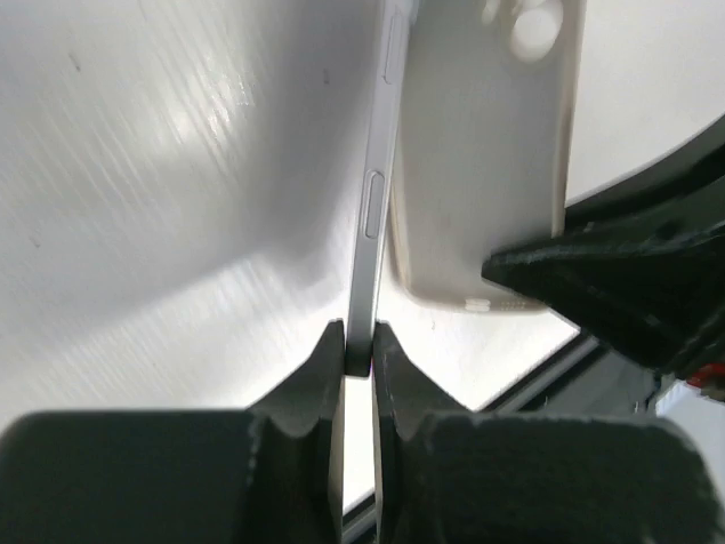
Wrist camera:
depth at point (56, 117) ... 142 millimetres
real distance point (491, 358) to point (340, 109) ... 175 millimetres
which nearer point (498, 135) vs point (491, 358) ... Point (498, 135)
